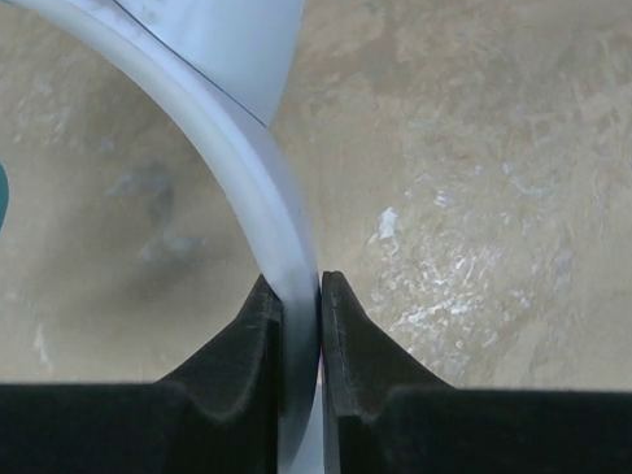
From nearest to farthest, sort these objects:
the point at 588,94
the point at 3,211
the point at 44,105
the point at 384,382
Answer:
the point at 384,382
the point at 3,211
the point at 44,105
the point at 588,94

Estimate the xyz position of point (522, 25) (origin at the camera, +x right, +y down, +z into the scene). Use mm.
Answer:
(104, -106, 281)

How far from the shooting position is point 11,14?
260 millimetres

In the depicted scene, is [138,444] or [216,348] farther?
[216,348]

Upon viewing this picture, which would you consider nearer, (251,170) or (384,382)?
(384,382)

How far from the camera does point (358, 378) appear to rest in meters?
0.079

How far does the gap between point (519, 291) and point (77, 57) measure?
0.835 ft

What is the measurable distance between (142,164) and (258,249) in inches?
6.96

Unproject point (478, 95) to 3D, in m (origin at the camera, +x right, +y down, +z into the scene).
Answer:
(0.082, -0.072, 0.285)

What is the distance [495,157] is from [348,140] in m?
0.077

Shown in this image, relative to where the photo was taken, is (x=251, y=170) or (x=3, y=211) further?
(x=3, y=211)

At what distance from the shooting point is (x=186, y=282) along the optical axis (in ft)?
0.945

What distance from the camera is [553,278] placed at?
0.998 ft

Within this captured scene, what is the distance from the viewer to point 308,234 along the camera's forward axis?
12.7cm

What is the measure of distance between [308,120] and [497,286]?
0.437ft

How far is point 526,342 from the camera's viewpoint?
12.16 inches

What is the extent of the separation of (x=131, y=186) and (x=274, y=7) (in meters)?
0.181

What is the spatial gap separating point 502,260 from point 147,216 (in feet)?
0.610

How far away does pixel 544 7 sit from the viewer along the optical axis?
28.1 centimetres

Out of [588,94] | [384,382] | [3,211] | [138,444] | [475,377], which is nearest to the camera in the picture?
[138,444]

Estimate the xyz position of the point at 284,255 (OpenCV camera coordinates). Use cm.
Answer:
(-0.7, 0.4, 12.0)

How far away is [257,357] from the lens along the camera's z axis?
89 mm

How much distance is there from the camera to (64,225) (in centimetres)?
27.8
